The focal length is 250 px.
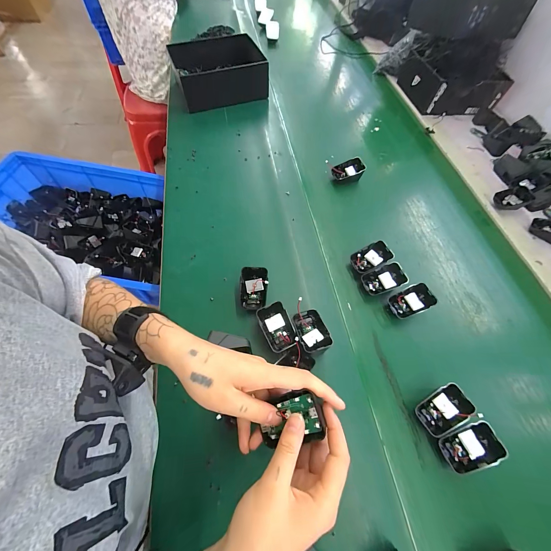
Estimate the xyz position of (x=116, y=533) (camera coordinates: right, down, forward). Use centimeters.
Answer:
(-12.6, 20.5, 20.1)

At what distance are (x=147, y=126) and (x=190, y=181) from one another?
2.728 feet

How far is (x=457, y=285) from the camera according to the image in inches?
18.67

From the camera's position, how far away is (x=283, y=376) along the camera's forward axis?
0.24 m

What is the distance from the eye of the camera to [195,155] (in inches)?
23.66

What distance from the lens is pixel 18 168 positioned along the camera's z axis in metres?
0.83

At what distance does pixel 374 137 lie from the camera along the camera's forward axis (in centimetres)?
69.6

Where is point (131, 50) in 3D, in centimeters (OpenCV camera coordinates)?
(-55.9, -87.2, 98.1)

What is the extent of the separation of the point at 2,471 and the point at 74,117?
99.83 inches

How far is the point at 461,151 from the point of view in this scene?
0.69 metres

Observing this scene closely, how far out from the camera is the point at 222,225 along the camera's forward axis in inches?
20.01

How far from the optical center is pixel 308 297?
0.45 m

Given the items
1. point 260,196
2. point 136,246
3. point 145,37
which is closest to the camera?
point 260,196

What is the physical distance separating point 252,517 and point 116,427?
140mm

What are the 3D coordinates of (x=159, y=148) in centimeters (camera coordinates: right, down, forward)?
(-71.6, -78.2, 155.8)

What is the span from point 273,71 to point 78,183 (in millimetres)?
810

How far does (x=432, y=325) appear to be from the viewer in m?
0.43

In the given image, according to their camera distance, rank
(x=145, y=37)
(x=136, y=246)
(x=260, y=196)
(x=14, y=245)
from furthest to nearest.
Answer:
(x=145, y=37) > (x=136, y=246) > (x=260, y=196) > (x=14, y=245)

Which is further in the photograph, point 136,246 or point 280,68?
point 280,68

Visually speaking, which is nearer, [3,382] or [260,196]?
[3,382]

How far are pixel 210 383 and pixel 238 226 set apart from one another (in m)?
0.35

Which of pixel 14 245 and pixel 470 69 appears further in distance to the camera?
pixel 470 69

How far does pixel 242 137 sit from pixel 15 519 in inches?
27.54
